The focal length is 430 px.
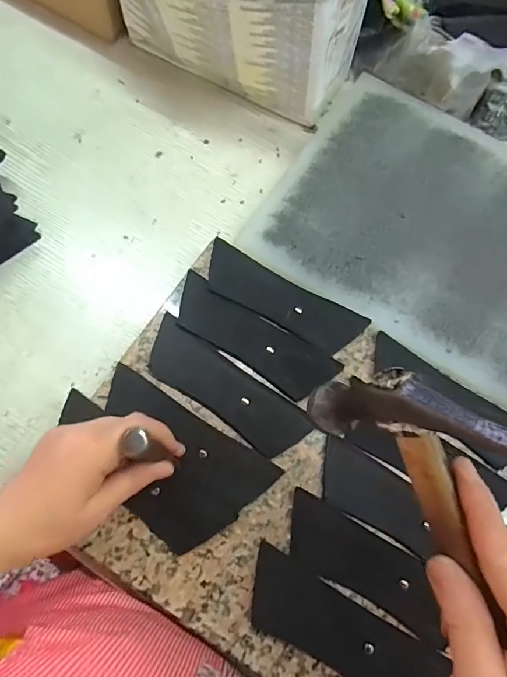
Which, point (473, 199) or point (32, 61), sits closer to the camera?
point (473, 199)

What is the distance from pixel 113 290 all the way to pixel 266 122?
29.9cm

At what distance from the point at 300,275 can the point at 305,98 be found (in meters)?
0.233

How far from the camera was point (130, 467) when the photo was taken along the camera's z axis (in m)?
0.290

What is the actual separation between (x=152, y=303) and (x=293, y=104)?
299 millimetres

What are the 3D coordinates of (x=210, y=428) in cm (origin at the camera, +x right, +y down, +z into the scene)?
(-3.7, 7.8, 36.8)

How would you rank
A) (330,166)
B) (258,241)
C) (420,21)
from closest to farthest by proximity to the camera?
(258,241)
(330,166)
(420,21)

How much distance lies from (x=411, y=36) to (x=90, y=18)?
399 millimetres

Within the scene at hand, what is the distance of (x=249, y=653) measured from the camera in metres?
0.316

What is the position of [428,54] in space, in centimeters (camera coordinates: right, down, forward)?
(20.4, -33.2, 49.7)

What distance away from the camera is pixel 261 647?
318 millimetres

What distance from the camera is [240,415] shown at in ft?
1.225

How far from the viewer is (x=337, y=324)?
41.0 cm

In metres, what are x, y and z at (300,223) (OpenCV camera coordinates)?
(0.050, -0.120, 0.445)

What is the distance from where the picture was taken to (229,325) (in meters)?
0.401

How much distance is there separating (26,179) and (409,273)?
1.399 feet

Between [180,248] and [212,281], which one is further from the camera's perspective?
[180,248]

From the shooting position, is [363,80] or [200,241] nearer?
[200,241]

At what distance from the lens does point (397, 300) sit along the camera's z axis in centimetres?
42.4

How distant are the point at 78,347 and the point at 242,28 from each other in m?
0.361

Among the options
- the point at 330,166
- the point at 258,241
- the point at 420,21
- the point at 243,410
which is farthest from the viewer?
the point at 420,21

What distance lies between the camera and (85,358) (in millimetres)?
409

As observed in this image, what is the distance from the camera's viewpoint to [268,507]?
1.153ft
